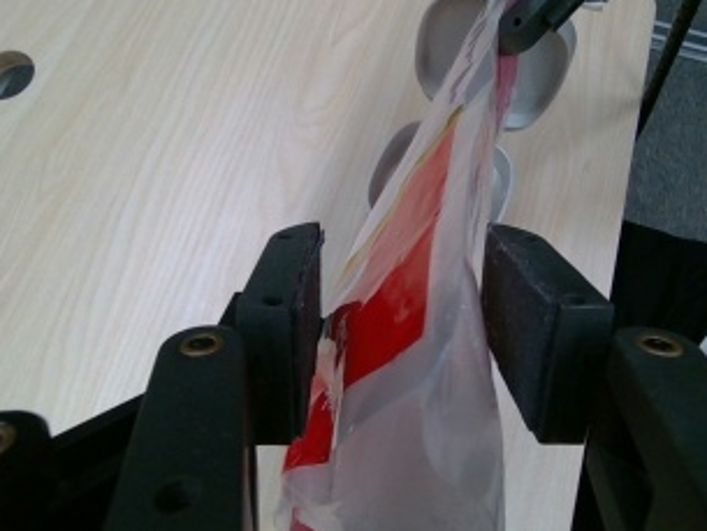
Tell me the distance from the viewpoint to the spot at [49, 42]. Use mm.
438 millimeters from the camera.
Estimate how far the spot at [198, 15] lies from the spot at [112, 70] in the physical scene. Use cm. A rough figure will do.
My estimate is 9 centimeters.
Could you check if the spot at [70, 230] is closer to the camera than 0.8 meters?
Yes
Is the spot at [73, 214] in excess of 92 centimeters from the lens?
No
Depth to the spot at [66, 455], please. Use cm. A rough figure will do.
It's roughly 7 centimeters from the lens.
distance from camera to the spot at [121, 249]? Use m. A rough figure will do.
0.38 meters or so.
